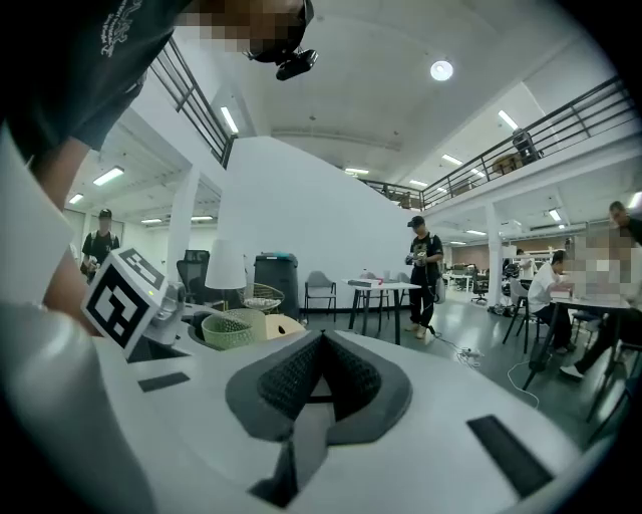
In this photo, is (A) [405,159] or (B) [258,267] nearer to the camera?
(B) [258,267]

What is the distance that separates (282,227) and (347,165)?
591.0cm

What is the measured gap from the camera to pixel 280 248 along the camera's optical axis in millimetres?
2606

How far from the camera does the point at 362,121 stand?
13.698 feet

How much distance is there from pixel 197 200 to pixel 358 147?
6.091 meters

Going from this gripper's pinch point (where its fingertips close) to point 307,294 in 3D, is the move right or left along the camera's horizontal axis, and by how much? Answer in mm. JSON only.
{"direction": "left", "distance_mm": 223}

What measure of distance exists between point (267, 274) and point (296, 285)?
43.1 cm

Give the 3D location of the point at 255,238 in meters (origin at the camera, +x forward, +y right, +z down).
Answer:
(2.560, -1.183, -0.287)

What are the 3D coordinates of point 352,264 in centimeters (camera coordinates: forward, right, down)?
(278.7, 57.7, 18.7)

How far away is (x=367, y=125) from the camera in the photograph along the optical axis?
14.183ft

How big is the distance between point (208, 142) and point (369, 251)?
3729 millimetres

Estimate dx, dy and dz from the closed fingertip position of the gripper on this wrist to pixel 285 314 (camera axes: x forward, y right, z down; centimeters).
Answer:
(173.9, -46.1, 72.3)

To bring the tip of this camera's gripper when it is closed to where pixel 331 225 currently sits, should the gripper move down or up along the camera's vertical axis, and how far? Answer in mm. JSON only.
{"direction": "up", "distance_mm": 589}

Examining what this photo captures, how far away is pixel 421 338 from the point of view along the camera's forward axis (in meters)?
1.685

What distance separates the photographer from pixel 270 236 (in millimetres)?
2592

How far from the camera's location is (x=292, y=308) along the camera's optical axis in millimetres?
1899

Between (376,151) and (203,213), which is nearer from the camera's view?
(203,213)

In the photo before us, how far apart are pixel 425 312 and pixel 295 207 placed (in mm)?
2667

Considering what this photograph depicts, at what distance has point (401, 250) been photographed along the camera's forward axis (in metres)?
3.020

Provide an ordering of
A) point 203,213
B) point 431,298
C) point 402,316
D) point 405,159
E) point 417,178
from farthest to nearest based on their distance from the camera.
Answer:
point 417,178
point 405,159
point 203,213
point 402,316
point 431,298

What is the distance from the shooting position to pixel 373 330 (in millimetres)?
1990

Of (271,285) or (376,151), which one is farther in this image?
(376,151)

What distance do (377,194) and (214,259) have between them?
123.46 inches

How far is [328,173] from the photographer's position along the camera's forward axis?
8.952 feet

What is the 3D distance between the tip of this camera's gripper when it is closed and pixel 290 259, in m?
1.861

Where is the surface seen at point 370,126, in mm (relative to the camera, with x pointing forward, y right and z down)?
(4350, 1758, -4586)

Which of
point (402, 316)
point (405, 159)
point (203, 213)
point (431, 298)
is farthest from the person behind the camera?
point (405, 159)
